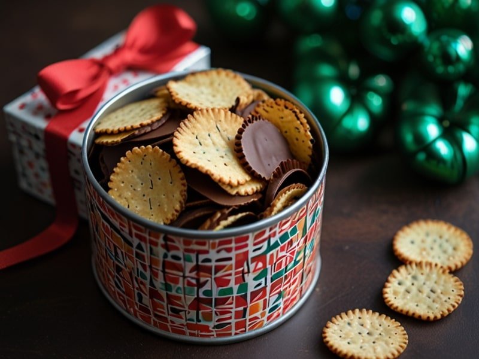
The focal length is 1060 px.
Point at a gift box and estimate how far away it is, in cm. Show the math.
Location: (41, 111)
Edge pixels: (16, 167), (205, 46)
Span in pixels = sqrt((205 - 16)^2 + (167 - 46)^2) = 224 px
Physical span ≈ 15.3 cm
Depth = focal length * physical span / span in pixels = 1060 * 15.3 / 224 = 72.4 cm
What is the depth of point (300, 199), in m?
0.61
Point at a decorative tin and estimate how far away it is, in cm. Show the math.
Location: (206, 259)
Edge pixels: (94, 247), (319, 264)
Span in pixels = sqrt((319 - 94)^2 + (264 - 247)^2) = 226 px
Physical span ≈ 13.3 cm
Depth = focal length * physical span / span in pixels = 1060 * 13.3 / 226 = 62.4 cm
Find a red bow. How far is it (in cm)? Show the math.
Location: (136, 52)
Edge pixels: (47, 94), (194, 21)
Span in pixels = sqrt((194 - 47)^2 + (94 - 21)^2) = 164 px
Physical span ≈ 11.7 cm
Depth = focal length * physical span / span in pixels = 1060 * 11.7 / 164 = 75.6 cm
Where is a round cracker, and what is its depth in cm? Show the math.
Location: (208, 89)
Edge pixels: (169, 93), (250, 85)
Span in pixels = sqrt((250 - 169)^2 + (93 - 85)^2) = 81 px
Physical span ≈ 5.3 cm
Depth = focal length * physical span / span in pixels = 1060 * 5.3 / 81 = 69.4 cm
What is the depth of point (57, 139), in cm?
69.5
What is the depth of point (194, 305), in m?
0.63
